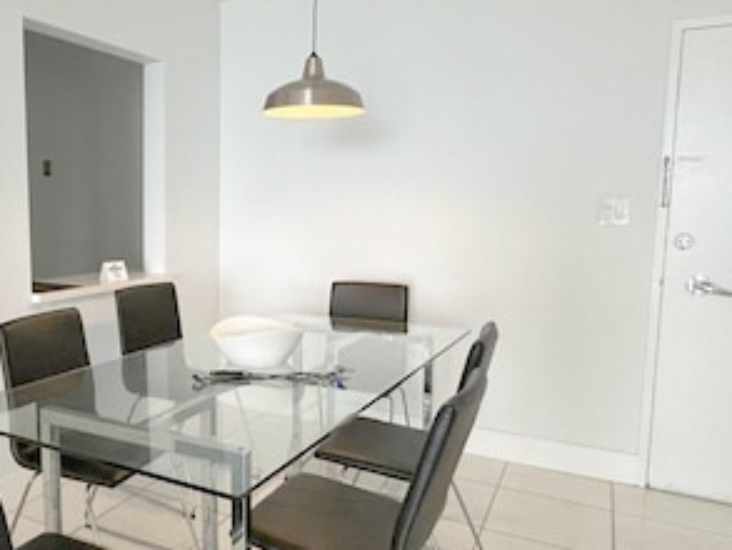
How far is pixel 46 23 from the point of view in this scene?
2.61m

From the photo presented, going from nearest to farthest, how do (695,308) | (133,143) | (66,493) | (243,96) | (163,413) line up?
(163,413) < (66,493) < (695,308) < (243,96) < (133,143)

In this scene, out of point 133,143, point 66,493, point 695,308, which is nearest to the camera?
point 66,493

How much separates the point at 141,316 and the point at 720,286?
2.54 metres

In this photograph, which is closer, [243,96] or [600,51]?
[600,51]

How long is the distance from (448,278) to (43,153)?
3.49 metres

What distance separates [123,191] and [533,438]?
3348 millimetres

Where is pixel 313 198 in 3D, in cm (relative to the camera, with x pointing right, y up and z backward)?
(-34, 44, -380)

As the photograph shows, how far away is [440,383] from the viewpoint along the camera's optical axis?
149 inches

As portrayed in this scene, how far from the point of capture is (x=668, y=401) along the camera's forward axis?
3.38m

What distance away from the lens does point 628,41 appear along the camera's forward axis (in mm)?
3287

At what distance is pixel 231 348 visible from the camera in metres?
2.16

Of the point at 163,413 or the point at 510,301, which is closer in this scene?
the point at 163,413

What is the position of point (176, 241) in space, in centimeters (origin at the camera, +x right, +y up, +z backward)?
(-112, 20, -363)

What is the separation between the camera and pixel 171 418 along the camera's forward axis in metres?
1.76

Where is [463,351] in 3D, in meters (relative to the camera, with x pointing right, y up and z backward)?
(0.46, -0.40, -3.64)

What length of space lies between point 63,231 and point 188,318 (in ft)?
6.52

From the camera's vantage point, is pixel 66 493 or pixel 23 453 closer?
pixel 23 453

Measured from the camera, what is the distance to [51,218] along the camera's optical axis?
4964 mm

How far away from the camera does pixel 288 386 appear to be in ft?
6.93

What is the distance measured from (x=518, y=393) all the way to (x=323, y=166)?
5.20 feet

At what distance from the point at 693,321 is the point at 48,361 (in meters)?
2.79

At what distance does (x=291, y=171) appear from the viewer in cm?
383
